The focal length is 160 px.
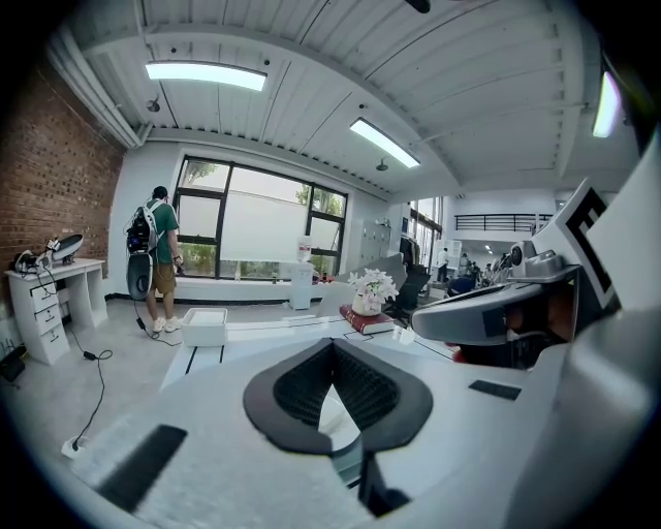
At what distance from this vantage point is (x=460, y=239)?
13.604 ft

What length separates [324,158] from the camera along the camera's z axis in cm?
268.8

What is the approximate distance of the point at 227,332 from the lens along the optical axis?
0.433 metres

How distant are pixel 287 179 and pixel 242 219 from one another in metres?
1.219

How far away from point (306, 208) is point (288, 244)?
86.0 cm

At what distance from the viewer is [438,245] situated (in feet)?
15.146

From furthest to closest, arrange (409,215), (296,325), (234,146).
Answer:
(409,215)
(234,146)
(296,325)

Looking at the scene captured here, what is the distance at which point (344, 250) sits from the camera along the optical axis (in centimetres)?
359.7

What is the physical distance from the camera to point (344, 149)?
2.337 meters

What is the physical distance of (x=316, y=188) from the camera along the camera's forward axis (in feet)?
10.653

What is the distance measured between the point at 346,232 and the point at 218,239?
2.633 meters

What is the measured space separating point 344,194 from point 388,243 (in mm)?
1576

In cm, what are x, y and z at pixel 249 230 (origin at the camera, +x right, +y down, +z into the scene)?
(-149.3, -57.9, 266.1)

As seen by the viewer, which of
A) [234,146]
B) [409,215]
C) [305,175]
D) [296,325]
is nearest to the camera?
[296,325]

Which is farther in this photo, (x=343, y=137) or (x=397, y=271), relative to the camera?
(x=397, y=271)

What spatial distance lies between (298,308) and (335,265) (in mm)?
1473

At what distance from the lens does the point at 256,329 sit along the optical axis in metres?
0.494

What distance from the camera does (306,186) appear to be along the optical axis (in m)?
3.130

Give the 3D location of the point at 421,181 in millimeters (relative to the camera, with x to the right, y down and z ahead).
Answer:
(1984, -1761, 2883)

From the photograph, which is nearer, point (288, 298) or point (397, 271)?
point (288, 298)

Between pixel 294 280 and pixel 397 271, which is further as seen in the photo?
pixel 397 271

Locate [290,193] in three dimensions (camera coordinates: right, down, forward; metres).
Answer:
(-0.811, -1.404, 2.987)

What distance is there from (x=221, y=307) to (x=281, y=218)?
1940mm
